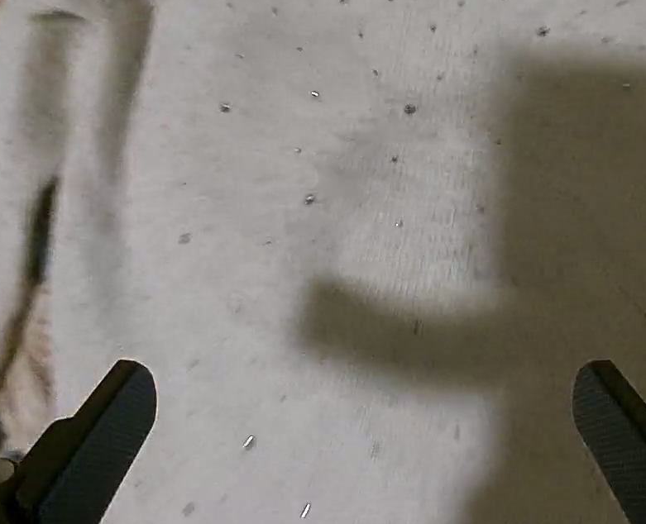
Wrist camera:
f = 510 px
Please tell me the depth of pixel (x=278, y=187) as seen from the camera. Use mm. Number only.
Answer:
160
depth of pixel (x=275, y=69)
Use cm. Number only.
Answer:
16.0
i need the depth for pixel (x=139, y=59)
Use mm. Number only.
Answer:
182
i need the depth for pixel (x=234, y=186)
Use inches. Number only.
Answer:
6.5
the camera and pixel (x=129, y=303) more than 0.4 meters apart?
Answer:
no
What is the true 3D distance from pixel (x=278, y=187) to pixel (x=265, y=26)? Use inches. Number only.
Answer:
2.3
